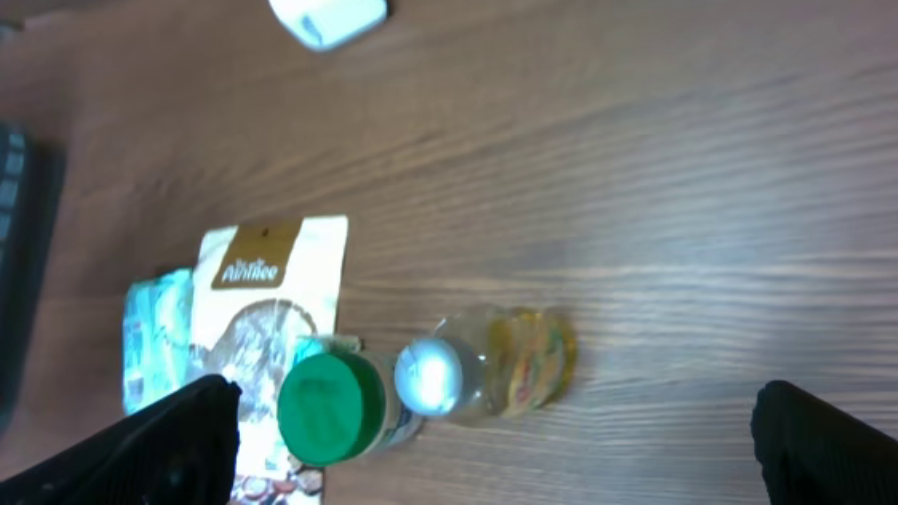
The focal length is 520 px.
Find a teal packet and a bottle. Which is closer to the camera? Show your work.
Teal packet: at (157, 302), depth ≈ 46.4 cm
Bottle: at (345, 417), depth ≈ 31.1 cm
Comparison: 31.1 < 46.4
Answer: bottle
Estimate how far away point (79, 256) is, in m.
0.564
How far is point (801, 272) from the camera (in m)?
0.313
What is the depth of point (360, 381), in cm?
31.5
